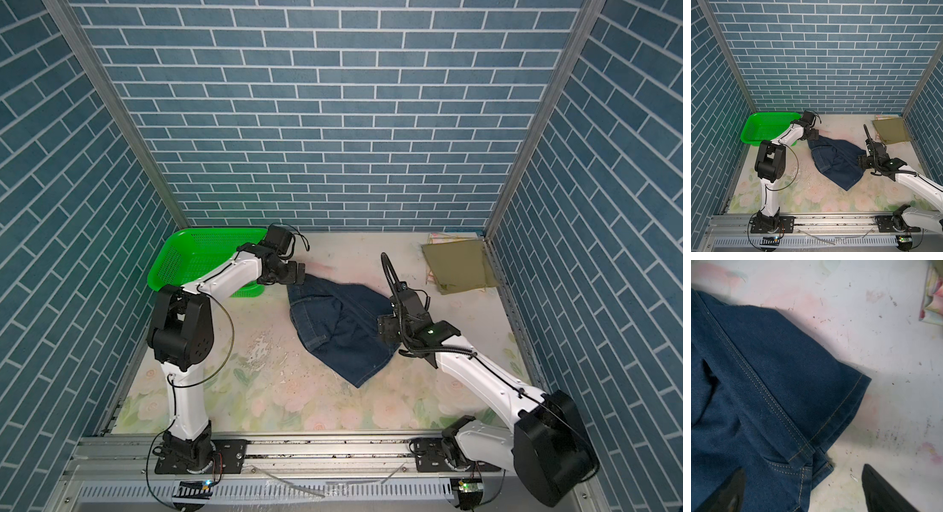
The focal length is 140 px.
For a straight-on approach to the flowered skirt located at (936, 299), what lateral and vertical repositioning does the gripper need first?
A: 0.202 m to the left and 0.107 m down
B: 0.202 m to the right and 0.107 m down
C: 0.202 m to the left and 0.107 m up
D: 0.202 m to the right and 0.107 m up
D
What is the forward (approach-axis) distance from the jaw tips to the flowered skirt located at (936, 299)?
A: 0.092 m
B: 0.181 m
B
